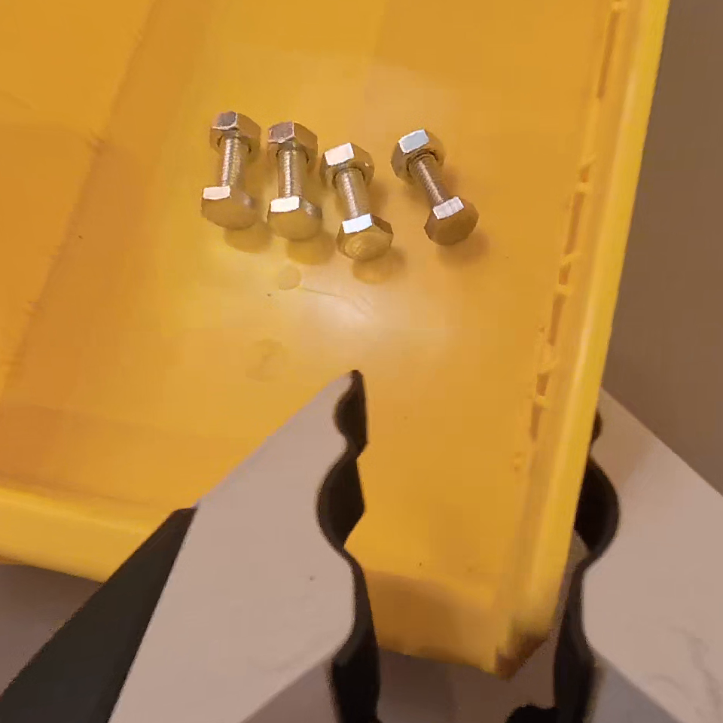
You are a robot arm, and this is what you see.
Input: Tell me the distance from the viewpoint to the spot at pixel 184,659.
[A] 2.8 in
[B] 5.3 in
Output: A
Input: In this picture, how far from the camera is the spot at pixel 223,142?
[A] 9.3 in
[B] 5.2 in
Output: A
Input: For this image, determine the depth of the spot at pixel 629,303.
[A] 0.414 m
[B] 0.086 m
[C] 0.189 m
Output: C
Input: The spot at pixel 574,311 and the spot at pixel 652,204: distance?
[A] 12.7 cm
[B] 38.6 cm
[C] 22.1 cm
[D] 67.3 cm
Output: A
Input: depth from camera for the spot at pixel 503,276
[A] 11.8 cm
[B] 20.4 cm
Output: B
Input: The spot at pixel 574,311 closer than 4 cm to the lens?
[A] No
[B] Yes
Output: A
